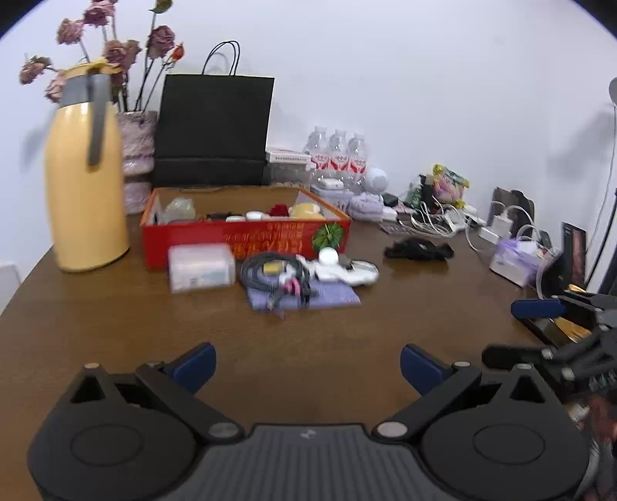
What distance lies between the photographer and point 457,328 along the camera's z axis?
34.7 centimetres

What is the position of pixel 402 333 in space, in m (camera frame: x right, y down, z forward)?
(0.110, 0.066, 0.326)

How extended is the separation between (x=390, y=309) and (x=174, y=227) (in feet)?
1.006

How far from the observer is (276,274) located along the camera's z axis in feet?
1.217

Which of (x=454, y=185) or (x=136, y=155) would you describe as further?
(x=454, y=185)

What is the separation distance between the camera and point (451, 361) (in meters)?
0.288

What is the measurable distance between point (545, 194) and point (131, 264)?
1921 millimetres

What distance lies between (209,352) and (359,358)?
0.188 metres

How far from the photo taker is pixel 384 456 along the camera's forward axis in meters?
0.049

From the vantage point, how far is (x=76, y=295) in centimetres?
28.1

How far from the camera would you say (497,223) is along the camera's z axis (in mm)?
781

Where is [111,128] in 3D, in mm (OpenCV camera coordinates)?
(-280, -211, 290)

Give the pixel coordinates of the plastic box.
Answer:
[201, 267]

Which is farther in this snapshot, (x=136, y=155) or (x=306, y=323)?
(x=136, y=155)

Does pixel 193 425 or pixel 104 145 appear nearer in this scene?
pixel 193 425

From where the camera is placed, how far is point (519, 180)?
3.567 feet

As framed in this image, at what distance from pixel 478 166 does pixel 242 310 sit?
1116mm

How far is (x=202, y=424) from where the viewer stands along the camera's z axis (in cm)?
6.1
